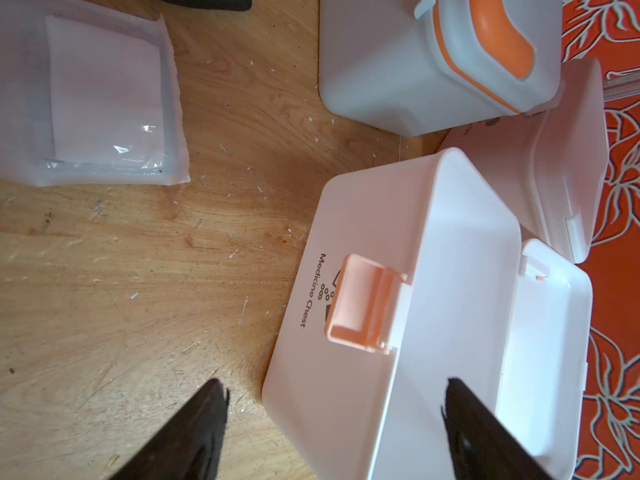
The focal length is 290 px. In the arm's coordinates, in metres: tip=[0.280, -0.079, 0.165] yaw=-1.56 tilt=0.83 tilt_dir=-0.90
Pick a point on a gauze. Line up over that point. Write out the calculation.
Gauze: pixel (57, 95)
Going straight down, the gripper lands at: (204, 306)
Offset right in the picture ≈ -0.077 m
Offset up in the picture ≈ 0.121 m
Picture right, in the arm's axes = (cos(yaw), sin(yaw)) = (cos(-1.56), sin(-1.56)) = (0.011, -1.000)
Picture up, in the arm's axes = (-sin(yaw), cos(yaw)) = (1.000, 0.011)
Move = offset right * picture right + offset up * picture up = -0.077 * (0.011, -1.000) + 0.121 * (1.000, 0.011) = (0.120, 0.078) m
New position = tip + move = (0.280, -0.079) + (0.120, 0.078) = (0.400, -0.001) m
Length of the move = sqrt(0.120^2 + 0.078^2) = 0.143 m
Lined up before moving (within 0.02 m)? 0.143 >= 0.02, so no
